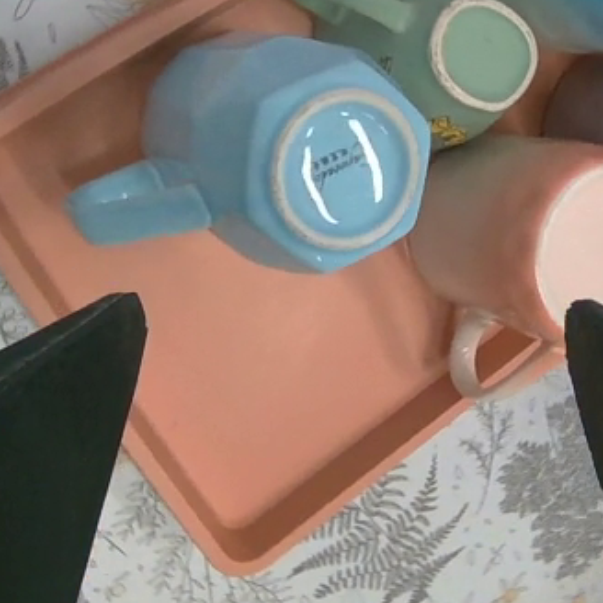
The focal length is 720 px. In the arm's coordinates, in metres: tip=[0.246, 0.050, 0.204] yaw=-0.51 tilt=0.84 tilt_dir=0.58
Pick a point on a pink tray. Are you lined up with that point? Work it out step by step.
Pink tray: pixel (289, 386)
Where the gripper would land if it went straight down: (229, 249)
Gap right in the picture: about 0.054 m
Gap up in the picture: about -0.084 m
Picture right, in the arm's axes = (cos(yaw), sin(yaw)) = (cos(-0.51), sin(-0.51)) = (0.873, -0.488)
Picture up, in the arm's axes = (-sin(yaw), cos(yaw)) = (0.488, 0.873)
Move = gap right * picture right + gap up * picture up = 0.054 * (0.873, -0.488) + (-0.084) * (0.488, 0.873) = (0.006, -0.100) m
Target = tip + move = (0.246, 0.050) + (0.006, -0.100) = (0.252, -0.050) m
Distance to move = sqrt(0.006^2 + (-0.100)^2) = 0.100 m
Lined up (within 0.02 m)? 0.100 >= 0.02, so no
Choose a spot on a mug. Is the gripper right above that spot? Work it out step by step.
Mug: pixel (285, 147)
Where the gripper would land if it went straight down: (229, 249)
Gap right in the picture: about 0.008 m
Gap up in the picture: about 0.032 m
Picture right, in the arm's axes = (cos(yaw), sin(yaw)) = (cos(-0.51), sin(-0.51)) = (0.873, -0.488)
Picture up, in the arm's axes = (-sin(yaw), cos(yaw)) = (0.488, 0.873)
Move = gap right * picture right + gap up * picture up = 0.008 * (0.873, -0.488) + 0.032 * (0.488, 0.873) = (0.023, 0.024) m
Target = tip + move = (0.246, 0.050) + (0.023, 0.024) = (0.269, 0.074) m
Distance to move = sqrt(0.023^2 + 0.024^2) = 0.033 m
Lined up (within 0.02 m)? 0.033 >= 0.02, so no
